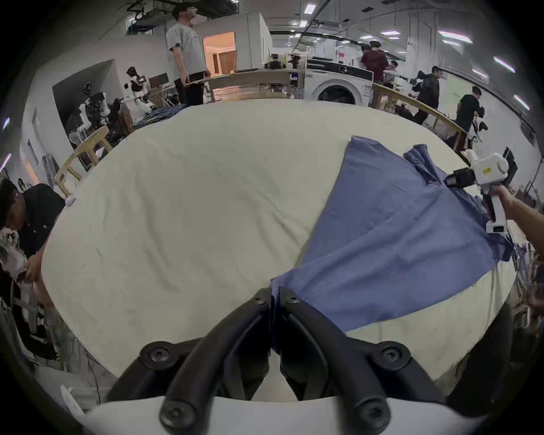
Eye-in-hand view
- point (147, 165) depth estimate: 323 mm.
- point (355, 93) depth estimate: 971 mm.
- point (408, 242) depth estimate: 175 mm.
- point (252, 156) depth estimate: 310 mm.
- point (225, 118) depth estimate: 500 mm.
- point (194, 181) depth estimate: 268 mm.
